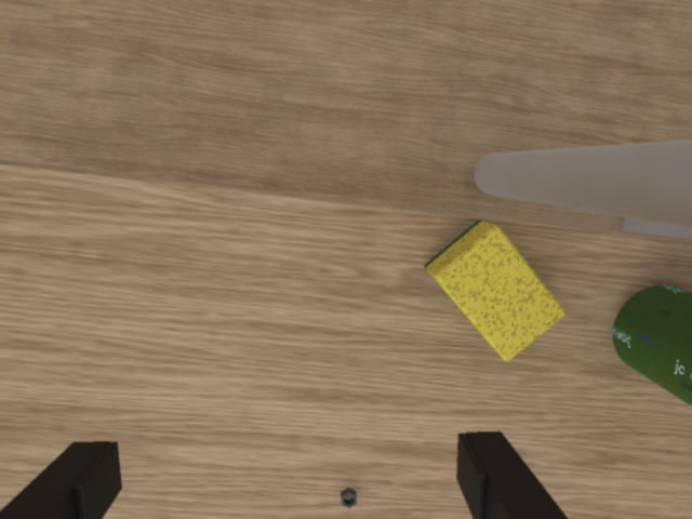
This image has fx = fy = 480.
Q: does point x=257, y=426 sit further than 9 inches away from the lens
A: yep
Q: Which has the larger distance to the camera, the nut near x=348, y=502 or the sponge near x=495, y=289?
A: the nut
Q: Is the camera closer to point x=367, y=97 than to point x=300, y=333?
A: nope
